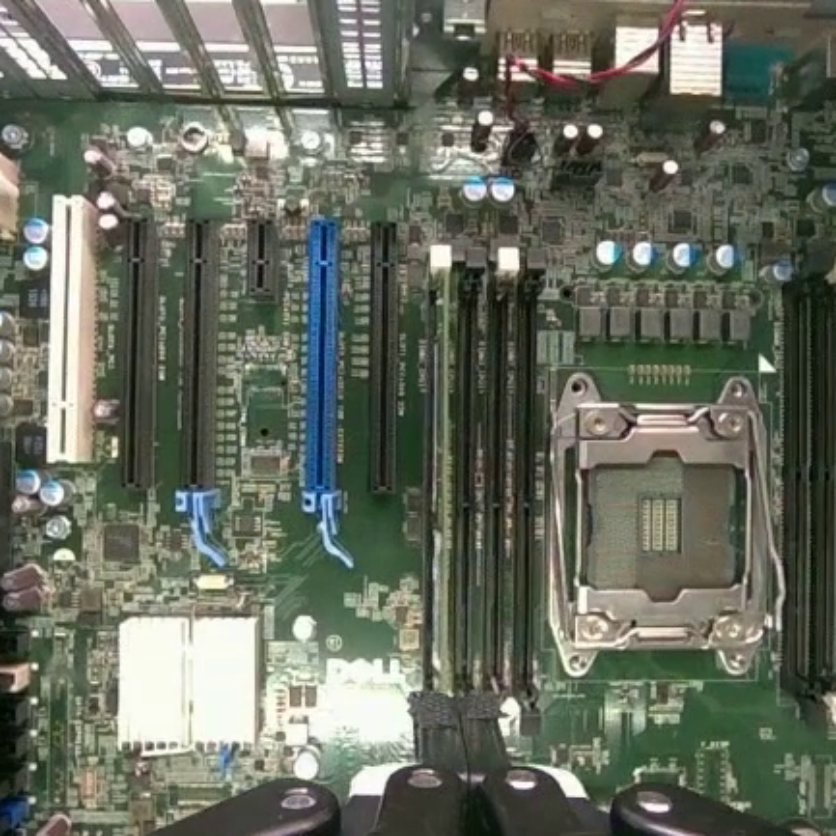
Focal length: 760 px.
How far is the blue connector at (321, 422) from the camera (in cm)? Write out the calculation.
Real span ≈ 10.8 cm
Edges: (314, 221), (327, 550)
Apparent span = √((327 - 314)² + (550 - 221)²) = 329 px
Distance from the camera = focal length × real span / apparent span = 760 × 10.8 / 329 = 24.9 cm
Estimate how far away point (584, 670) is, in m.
0.262
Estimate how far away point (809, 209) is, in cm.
27.0
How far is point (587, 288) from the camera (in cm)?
26.4
